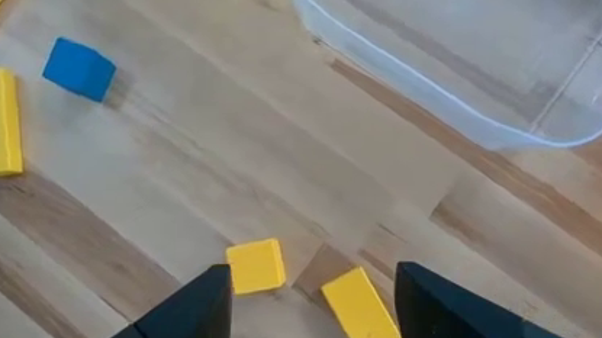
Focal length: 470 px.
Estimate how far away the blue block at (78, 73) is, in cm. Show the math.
Actual size ≈ 3.1 cm
Opposite edges: (71, 92), (88, 48)
Size in pixels = √((88 - 71)² + (92 - 48)²) = 47 px
Depth = focal length · actual size / size in pixels = 470 · 3.1 / 47 = 31.0 cm
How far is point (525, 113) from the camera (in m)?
0.304
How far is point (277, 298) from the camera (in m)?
0.315
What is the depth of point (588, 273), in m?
0.293
